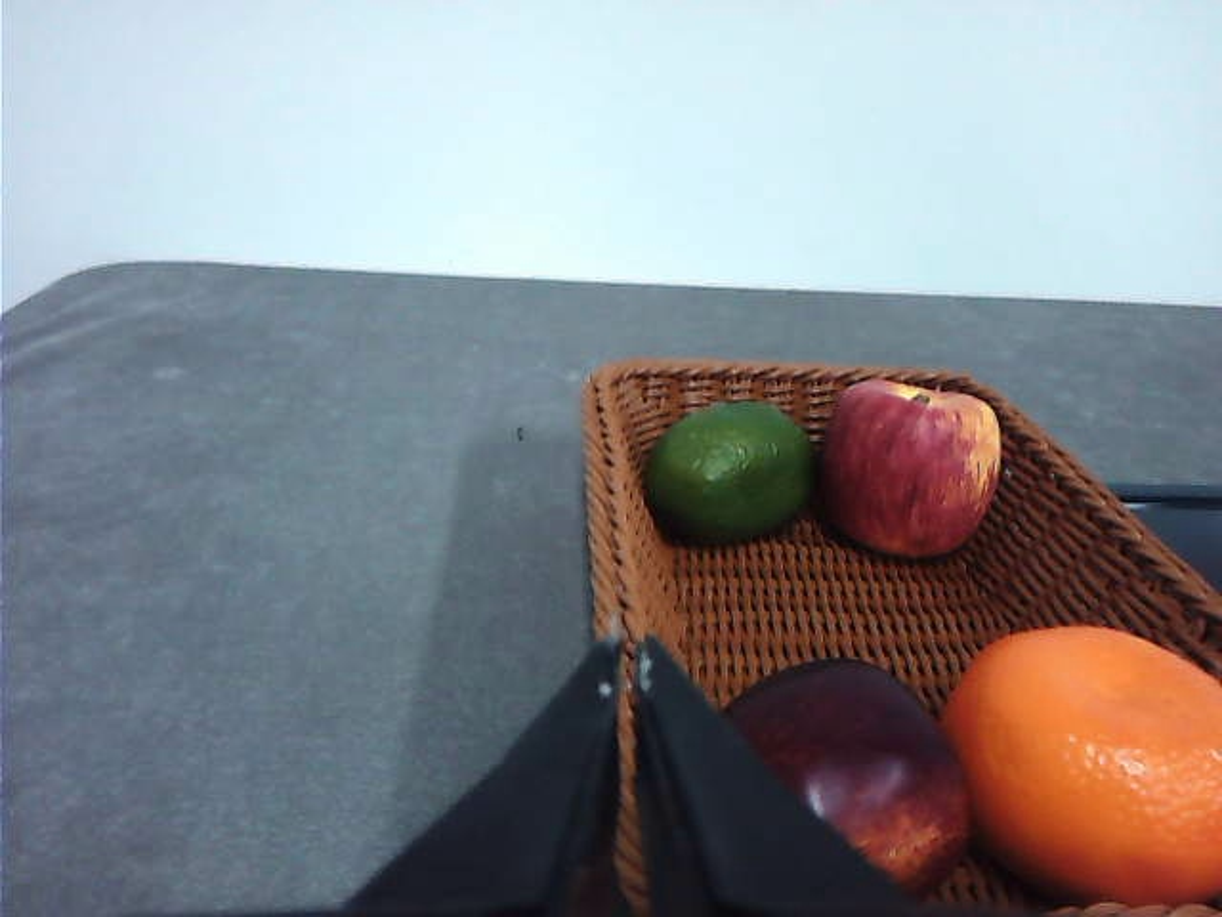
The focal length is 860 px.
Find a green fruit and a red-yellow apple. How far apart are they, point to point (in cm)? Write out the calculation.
Green fruit: pixel (730, 472), depth ≈ 34.2 cm
Red-yellow apple: pixel (911, 465), depth ≈ 33.6 cm
Gap in the image plane ≈ 7.0 cm
Depth gap = 34.2 - 33.6 = 0.6 cm
Total distance = √(gap in the image plane² + depth gap²) = √(7.0² + 0.6²) = 7.0 cm
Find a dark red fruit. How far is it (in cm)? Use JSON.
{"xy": [860, 759], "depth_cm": 19.9}
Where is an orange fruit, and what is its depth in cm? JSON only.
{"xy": [1089, 759], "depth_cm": 20.7}
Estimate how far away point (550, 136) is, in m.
0.680
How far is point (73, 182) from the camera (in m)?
0.671
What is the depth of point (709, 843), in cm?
7.6
